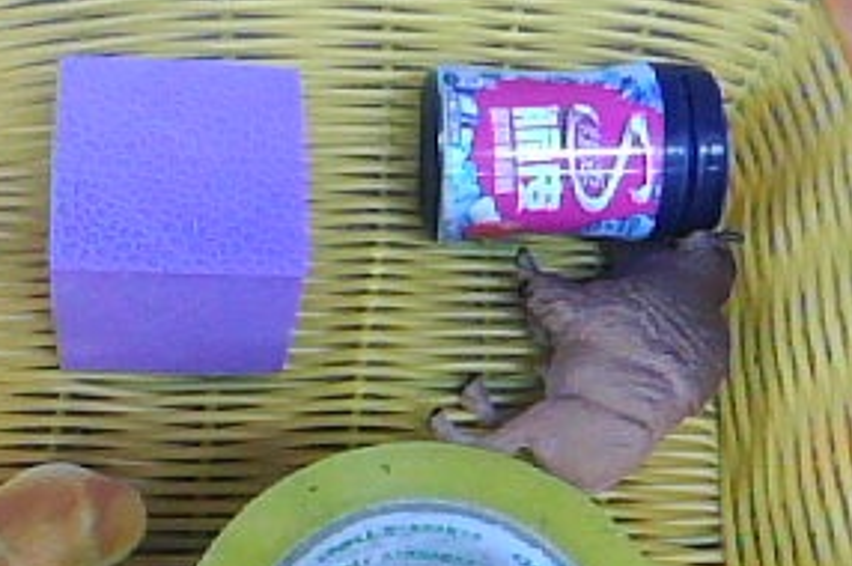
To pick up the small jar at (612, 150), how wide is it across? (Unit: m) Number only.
0.043
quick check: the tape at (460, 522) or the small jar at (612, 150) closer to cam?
tape
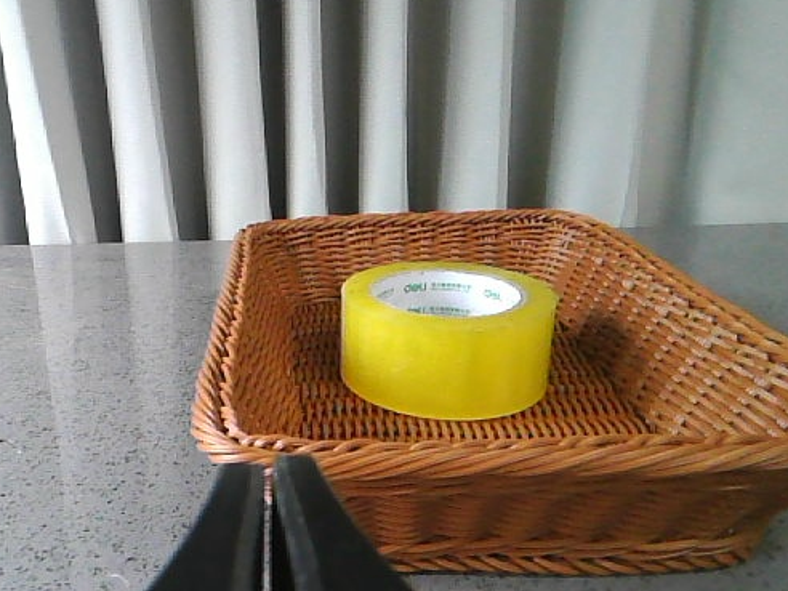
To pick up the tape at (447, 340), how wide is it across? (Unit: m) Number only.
0.106
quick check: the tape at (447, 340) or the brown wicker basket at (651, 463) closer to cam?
brown wicker basket
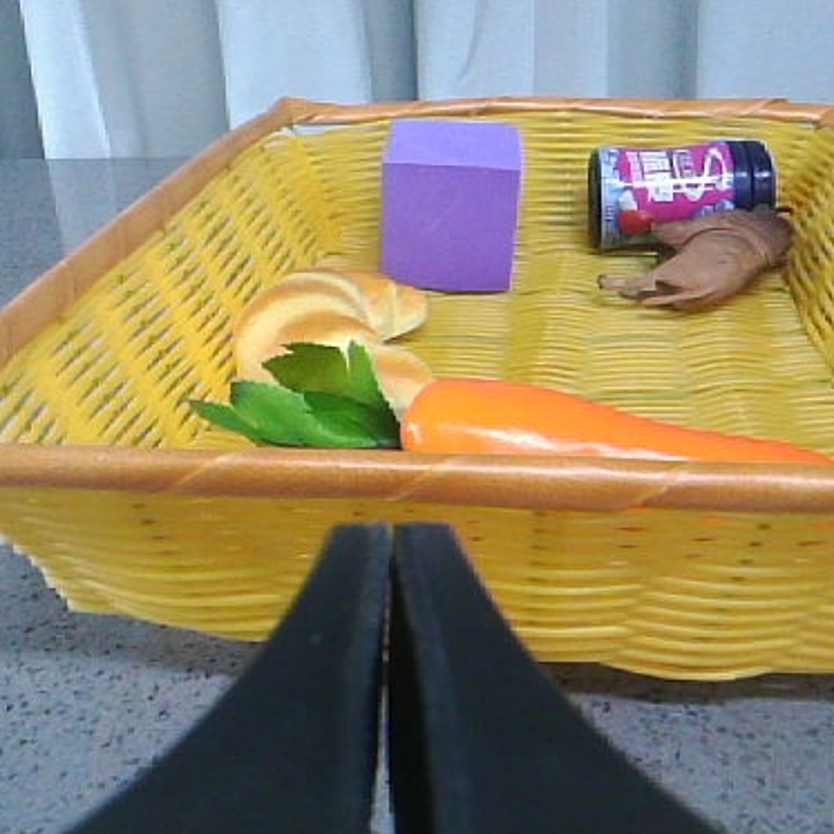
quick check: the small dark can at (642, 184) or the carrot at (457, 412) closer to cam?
carrot
